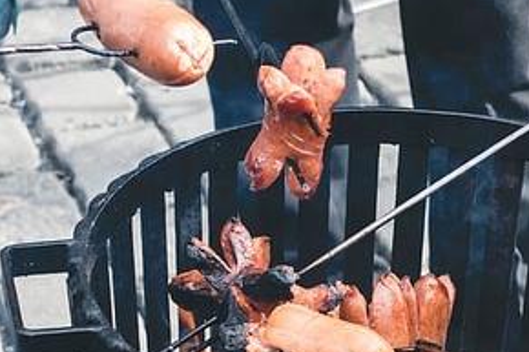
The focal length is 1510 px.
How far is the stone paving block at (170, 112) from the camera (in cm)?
490.6
